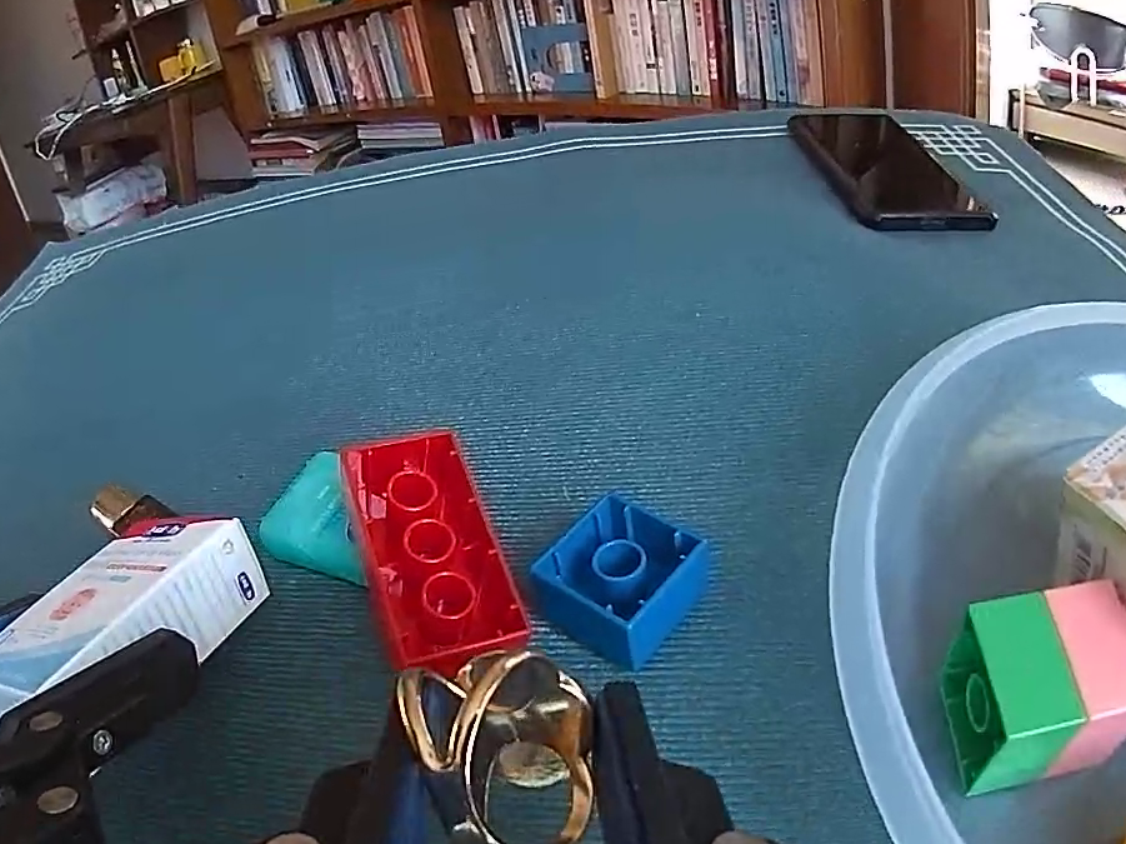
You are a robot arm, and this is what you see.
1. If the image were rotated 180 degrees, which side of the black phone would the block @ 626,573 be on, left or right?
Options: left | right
right
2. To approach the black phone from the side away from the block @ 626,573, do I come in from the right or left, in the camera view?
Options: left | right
right
